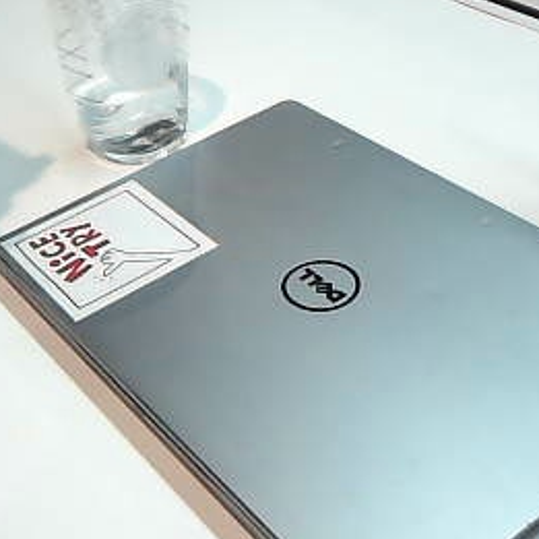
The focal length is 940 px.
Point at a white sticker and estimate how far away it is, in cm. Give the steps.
Pixel: (120, 242)
Endpoints: (39, 282), (175, 212)
Span in pixels = √((175 - 39)² + (282 - 212)²) = 153 px
True span ≈ 9.0 cm
Depth = focal length · true span / span in pixels = 940 · 9.0 / 153 = 55.3 cm
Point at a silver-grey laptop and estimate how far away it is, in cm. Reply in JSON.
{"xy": [393, 370], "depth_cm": 43.5}
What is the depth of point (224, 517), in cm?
40.2
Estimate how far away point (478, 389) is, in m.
0.421
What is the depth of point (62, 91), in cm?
71.1
